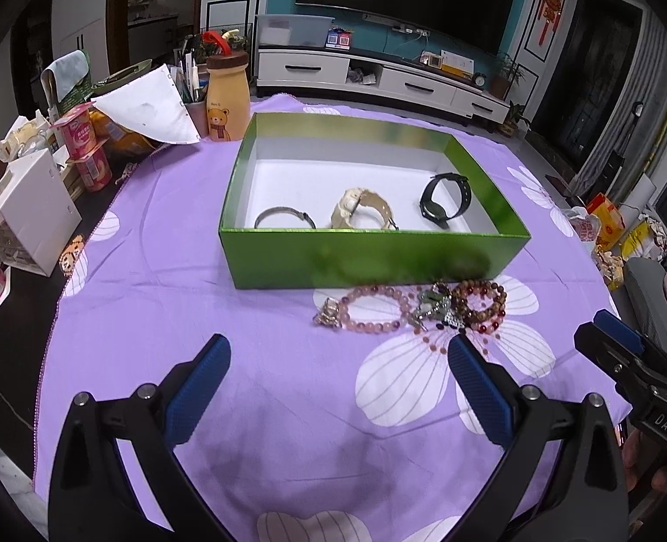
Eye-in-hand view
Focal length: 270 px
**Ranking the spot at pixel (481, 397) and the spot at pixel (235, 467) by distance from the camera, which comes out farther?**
the spot at pixel (235, 467)

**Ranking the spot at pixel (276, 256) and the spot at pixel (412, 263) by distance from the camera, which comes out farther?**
the spot at pixel (412, 263)

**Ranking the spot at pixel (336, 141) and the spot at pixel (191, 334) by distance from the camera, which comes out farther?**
the spot at pixel (336, 141)

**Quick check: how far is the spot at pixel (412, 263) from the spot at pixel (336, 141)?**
0.20 m

